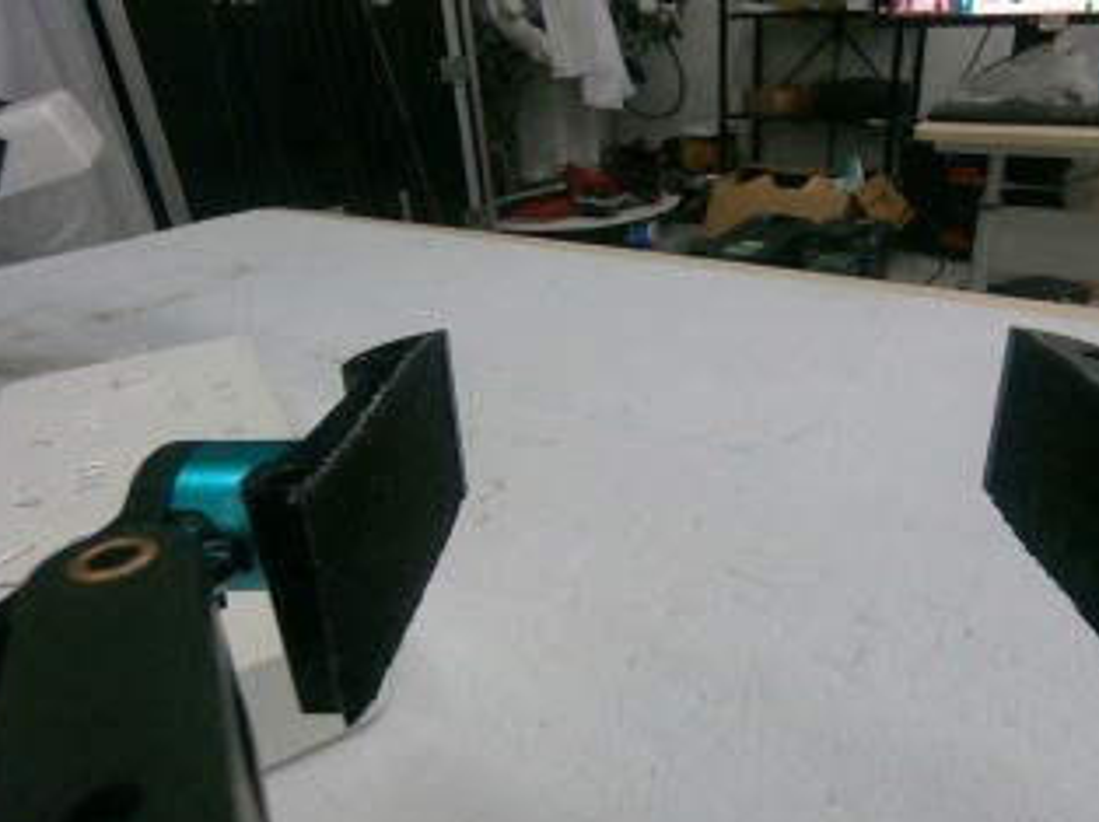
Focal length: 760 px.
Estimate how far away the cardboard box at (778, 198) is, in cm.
262.2
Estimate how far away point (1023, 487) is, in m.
0.11
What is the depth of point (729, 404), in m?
0.32
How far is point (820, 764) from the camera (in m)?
0.17
